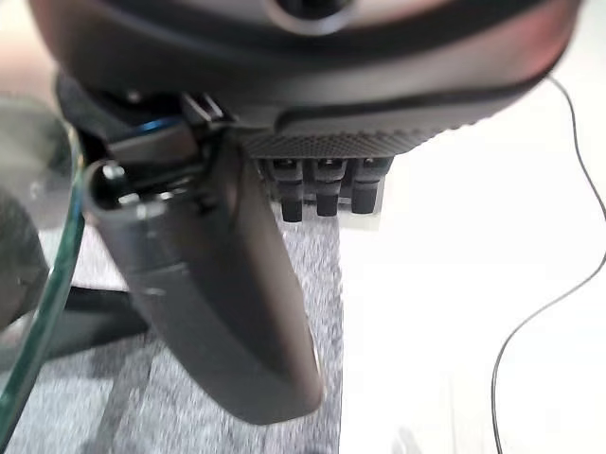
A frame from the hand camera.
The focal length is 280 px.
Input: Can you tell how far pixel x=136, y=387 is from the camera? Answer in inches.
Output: around 18.8 inches
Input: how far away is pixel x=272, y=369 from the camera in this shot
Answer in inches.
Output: around 3.1 inches
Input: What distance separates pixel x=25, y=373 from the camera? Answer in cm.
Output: around 10.2 centimetres
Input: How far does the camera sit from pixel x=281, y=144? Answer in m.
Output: around 0.064 metres
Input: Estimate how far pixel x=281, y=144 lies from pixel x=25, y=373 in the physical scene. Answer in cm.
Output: around 12.5 centimetres
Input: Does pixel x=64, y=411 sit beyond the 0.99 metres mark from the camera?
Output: no
